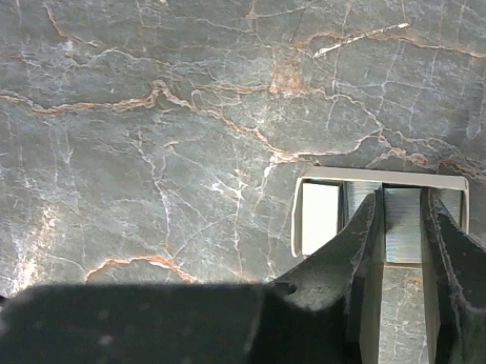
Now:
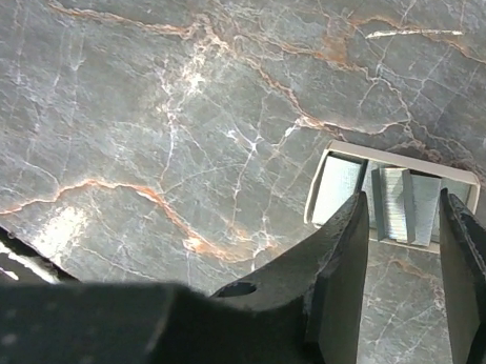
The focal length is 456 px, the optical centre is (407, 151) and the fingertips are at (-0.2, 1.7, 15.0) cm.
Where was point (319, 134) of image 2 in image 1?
[296, 166]
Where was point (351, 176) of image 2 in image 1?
[332, 199]
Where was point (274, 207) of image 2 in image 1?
[275, 250]
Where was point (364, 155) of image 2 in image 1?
[340, 176]
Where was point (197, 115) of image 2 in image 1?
[180, 176]
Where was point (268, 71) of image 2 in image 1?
[231, 117]
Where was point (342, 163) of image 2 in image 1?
[319, 188]
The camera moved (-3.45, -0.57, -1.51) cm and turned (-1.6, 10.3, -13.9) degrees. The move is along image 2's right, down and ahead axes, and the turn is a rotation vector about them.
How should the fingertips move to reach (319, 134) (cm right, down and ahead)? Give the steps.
Same point in image 1: (296, 166)
Lens distortion: small
Corrected for the turn = (296, 166) rotated by (1.6, -10.3, 13.9) degrees = (206, 115)
Parallax in x = 206 − 319 = -113 px
Pixels from centre = 206 − 407 = -201 px
Depth = (focal length × move right − pixels from centre × move ahead) / parallax = (456 × (-3.45) − (-201) × (-1.51)) / (-113) = (-1573.2 − 303.51) / (-113) = -1876.71 / (-113) = 16.6 cm
Right of the camera = (x − centre x) × depth / focal length = (319 − 407) × 16.6 / 456 = -3.2 cm
Down from the camera = (y − centre y) × depth / focal length = (134 − 151) × 16.6 / 456 = -0.6 cm
From the fingertips = (right, down, depth) − fingertips = (-3.2, -0.6, 16.6) − (-0.2, 1.7, 15.0) = (-3.0, -2.3, 1.6) cm
Between the fingers? no
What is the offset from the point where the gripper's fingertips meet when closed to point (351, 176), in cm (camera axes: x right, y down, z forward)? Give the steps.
Same point in image 1: (332, 199)
Lens distortion: small
Corrected for the turn = (332, 199) rotated by (1.6, -10.3, 13.9) degrees = (237, 158)
Parallax in x = 237 − 351 = -114 px
Pixels from centre = 237 − 407 = -170 px
Depth = (focal length × move right − pixels from centre × move ahead) / parallax = (456 × (-3.45) − (-170) × (-1.51)) / (-114) = (-1573.2 − 256.7) / (-114) = -1829.9 / (-114) = 16.1 cm
Right of the camera = (x − centre x) × depth / focal length = (351 − 407) × 16.1 / 456 = -2.0 cm
Down from the camera = (y − centre y) × depth / focal length = (176 − 151) × 16.1 / 456 = 0.9 cm
From the fingertips = (right, down, depth) − fingertips = (-2.0, 0.9, 16.1) − (-0.2, 1.7, 15.0) = (-1.8, -0.8, 1.1) cm
Between the fingers? maybe
